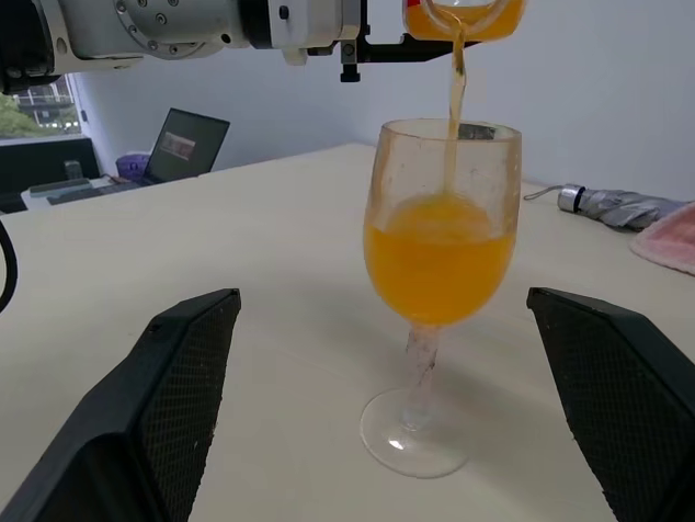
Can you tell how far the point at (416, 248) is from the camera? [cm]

18.8 centimetres

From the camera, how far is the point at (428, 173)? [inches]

7.0 inches

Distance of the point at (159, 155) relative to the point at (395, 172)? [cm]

111.5 centimetres

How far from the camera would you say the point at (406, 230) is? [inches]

7.4 inches

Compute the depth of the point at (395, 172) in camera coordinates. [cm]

18.4 centimetres

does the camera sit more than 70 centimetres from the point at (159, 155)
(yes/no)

Yes

